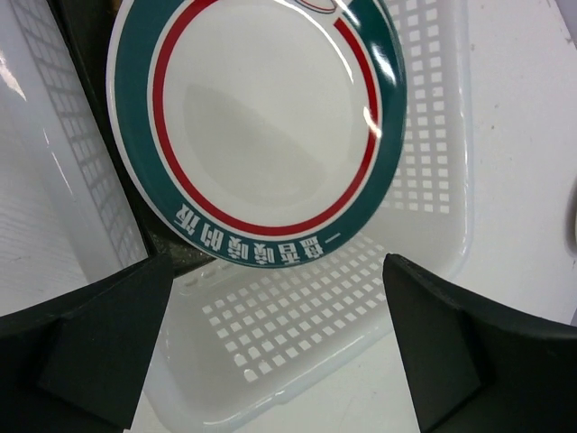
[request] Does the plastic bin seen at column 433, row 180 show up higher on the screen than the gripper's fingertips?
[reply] yes
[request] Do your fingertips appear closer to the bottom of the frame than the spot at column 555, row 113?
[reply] yes
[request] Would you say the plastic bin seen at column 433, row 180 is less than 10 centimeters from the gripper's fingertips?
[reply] no
